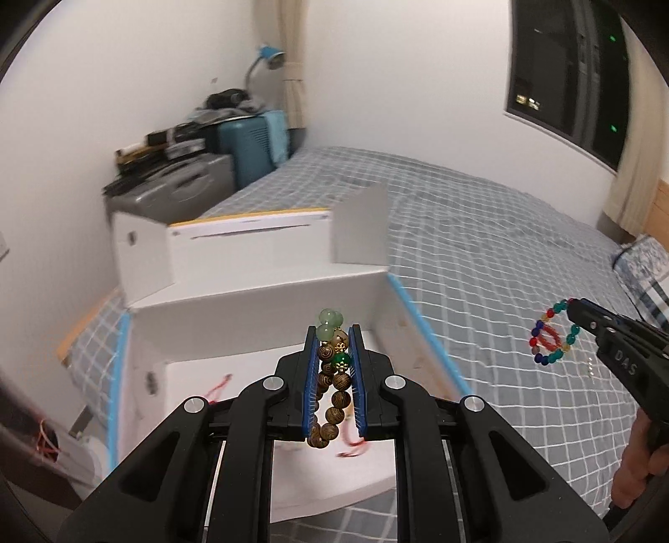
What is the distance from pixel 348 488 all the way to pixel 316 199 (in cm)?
77.7

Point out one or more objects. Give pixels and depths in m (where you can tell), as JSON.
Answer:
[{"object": "open white box", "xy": [259, 309], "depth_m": 0.300}, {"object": "wooden bead bracelet", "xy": [330, 389]}]

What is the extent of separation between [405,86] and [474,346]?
1.114m

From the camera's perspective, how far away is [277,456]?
23.9 centimetres

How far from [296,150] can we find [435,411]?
1.372 m

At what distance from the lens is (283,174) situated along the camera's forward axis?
962 mm

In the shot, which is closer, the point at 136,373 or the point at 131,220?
the point at 136,373

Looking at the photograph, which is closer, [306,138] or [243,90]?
[243,90]

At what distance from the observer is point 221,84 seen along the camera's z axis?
2.803 ft

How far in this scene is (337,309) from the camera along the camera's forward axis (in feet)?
1.123

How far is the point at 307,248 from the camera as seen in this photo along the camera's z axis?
52.6 centimetres

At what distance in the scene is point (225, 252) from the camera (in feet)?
1.555

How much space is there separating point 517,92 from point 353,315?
49.98 inches

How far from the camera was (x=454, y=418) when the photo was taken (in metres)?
0.062

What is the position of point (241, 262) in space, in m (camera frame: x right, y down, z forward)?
(-0.181, -0.024, 0.486)

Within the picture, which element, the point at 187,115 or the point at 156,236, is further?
the point at 187,115

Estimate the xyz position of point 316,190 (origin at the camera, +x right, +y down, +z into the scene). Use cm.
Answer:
(-5.7, -29.8, 87.0)

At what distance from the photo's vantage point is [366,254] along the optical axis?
39.6 centimetres
